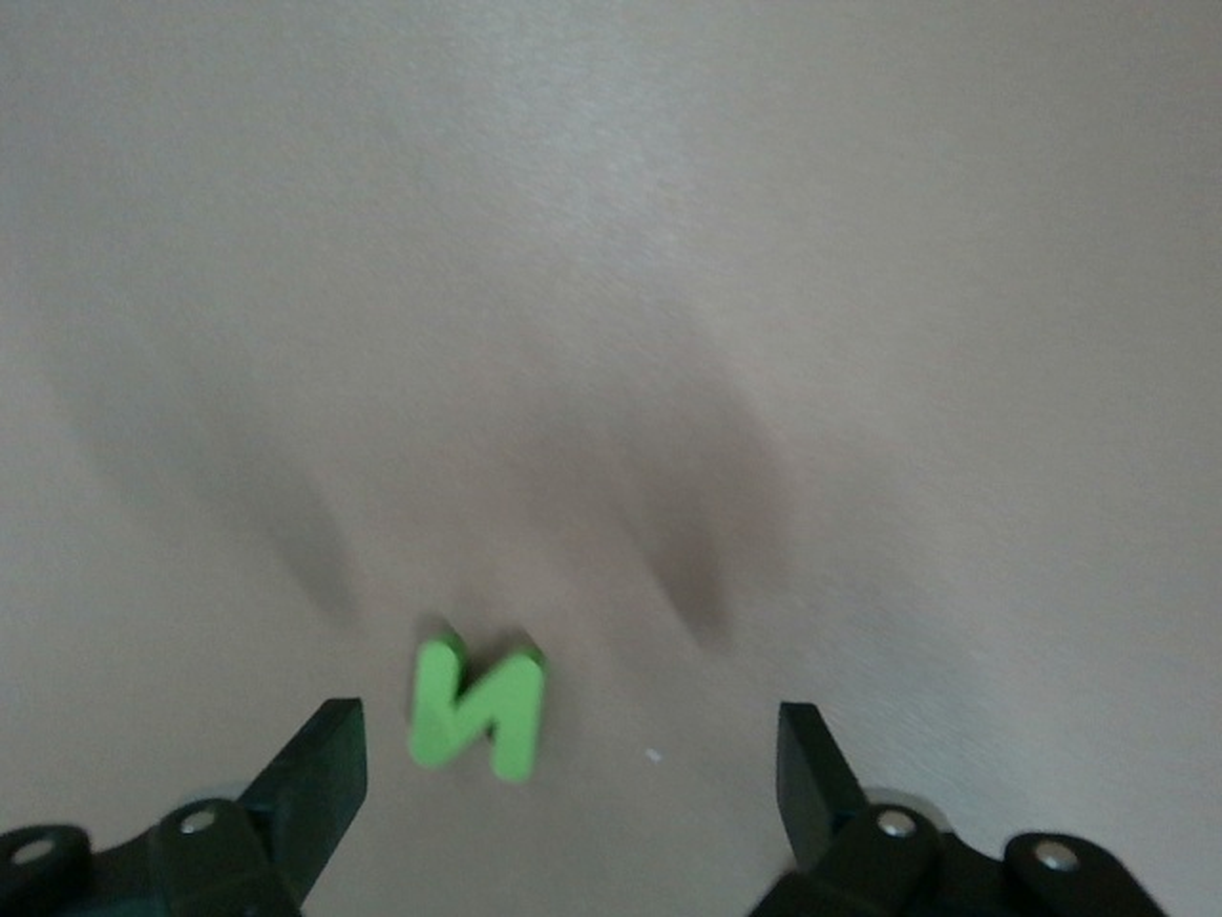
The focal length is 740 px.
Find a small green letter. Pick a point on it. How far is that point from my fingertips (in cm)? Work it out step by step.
Where the fingertips would meet: at (570, 746), depth ≈ 16.4 cm
Small green letter: at (503, 705), depth ≈ 17.7 cm
Forward = object depth - fingertip depth = 17.7 - 16.4 = 1.3 cm
Right of the fingertips ≈ -1.7 cm
Down from the fingertips ≈ -0.5 cm
Distance = √(forward² + right² + down²) = √(1.3² + (-1.7)² + (-0.5)²) = 2.2 cm
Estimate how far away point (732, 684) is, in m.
0.18
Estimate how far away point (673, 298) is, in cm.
16.9
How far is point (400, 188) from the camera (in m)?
0.17
